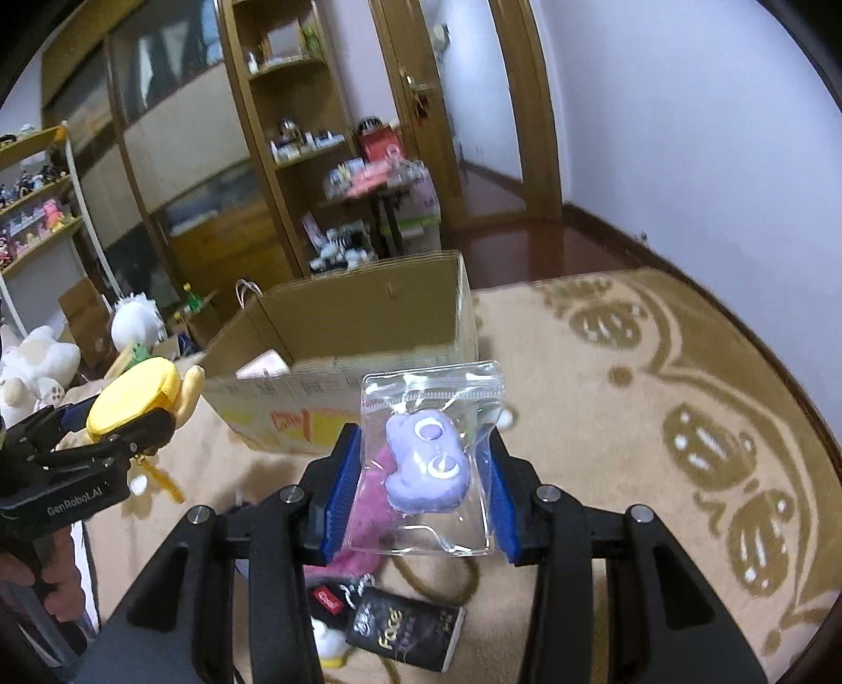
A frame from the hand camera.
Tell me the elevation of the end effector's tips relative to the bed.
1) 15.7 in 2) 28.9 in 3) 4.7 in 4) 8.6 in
3)
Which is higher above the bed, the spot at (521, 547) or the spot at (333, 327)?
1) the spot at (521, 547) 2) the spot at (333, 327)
1)
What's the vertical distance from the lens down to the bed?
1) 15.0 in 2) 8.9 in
2)
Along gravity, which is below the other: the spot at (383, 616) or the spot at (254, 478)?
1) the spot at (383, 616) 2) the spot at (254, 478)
2)
